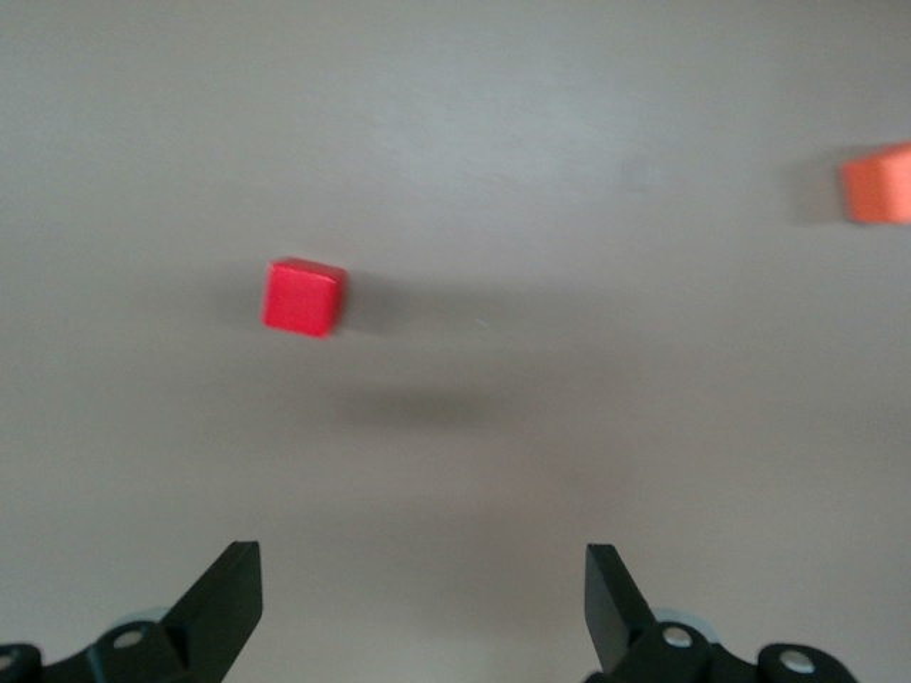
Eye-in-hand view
<question>What's the depth to the orange cube at (878, 185)? No need to be exact.</question>
<answer>About 16 in</answer>
<question>Up or down in my own frame, to aim at the orange cube at (878, 185)?</question>
<answer>Up</answer>
<question>I need to line up with the orange cube at (878, 185). How far sideways? No need to be exact.</question>
<answer>13 in to the right</answer>
